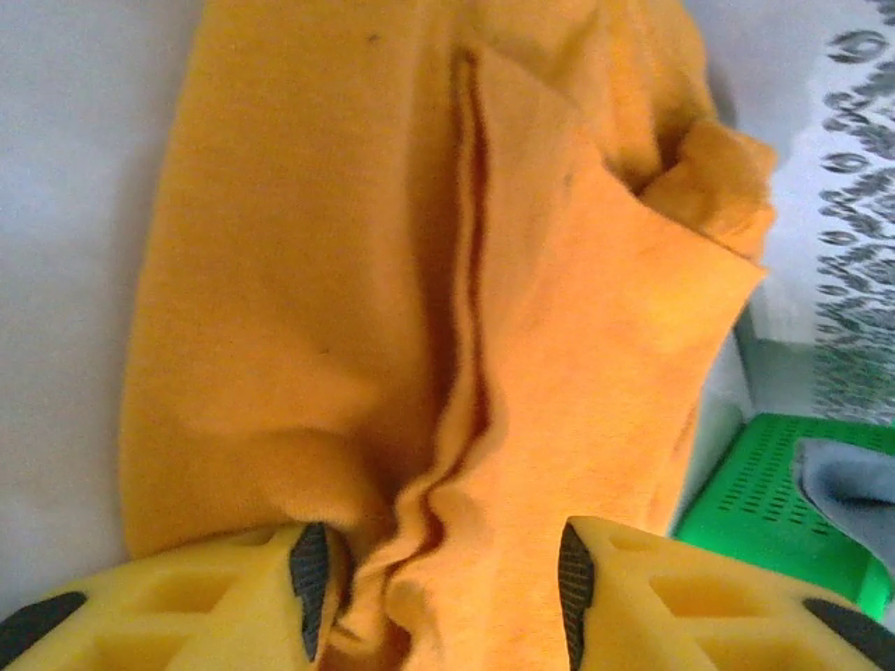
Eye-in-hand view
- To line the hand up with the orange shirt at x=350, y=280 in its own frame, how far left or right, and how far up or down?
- left by 1.4cm; up by 4.4cm
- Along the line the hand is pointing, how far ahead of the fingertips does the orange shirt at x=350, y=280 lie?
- 0.8cm
